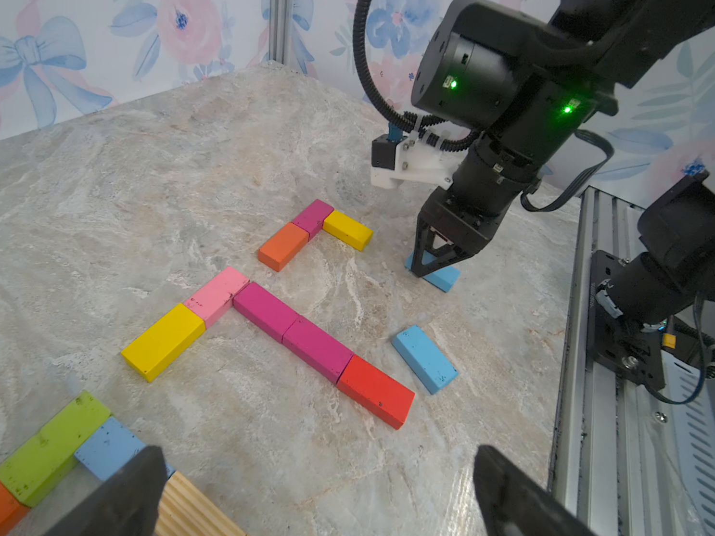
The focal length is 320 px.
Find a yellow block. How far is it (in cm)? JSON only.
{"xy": [178, 330], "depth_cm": 27.7}
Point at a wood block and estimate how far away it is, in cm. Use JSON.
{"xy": [36, 466], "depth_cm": 20.4}
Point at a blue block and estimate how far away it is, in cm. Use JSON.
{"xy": [415, 346], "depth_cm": 30.4}
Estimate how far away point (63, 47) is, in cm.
45.7
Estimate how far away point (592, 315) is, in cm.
37.5
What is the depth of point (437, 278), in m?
0.37
